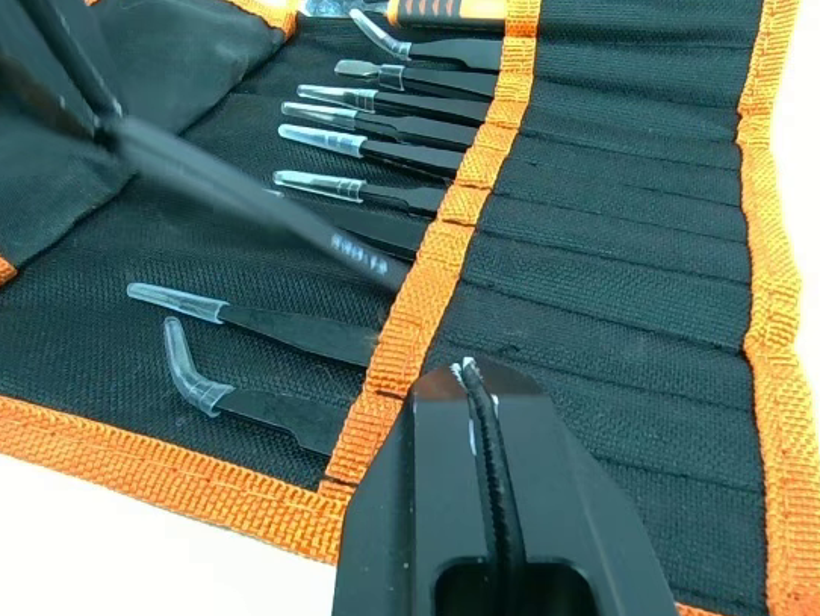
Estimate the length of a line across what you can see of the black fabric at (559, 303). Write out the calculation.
Physical size ≈ 6.0 cm
Opposite edges: (451, 304), (749, 303)
Size in pixels = √((749 − 451)² + (304 − 303)²) = 298 px
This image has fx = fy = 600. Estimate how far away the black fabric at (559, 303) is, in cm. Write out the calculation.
Depth = focal length × physical size / size in pixels = 600 × 6.0 / 298 = 12.1 cm
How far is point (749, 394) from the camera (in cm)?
10.6
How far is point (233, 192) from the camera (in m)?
0.145
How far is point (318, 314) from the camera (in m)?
0.121
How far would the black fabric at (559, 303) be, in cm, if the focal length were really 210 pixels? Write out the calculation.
Depth = focal length × physical size / size in pixels = 210 × 6.0 / 298 = 4.2 cm
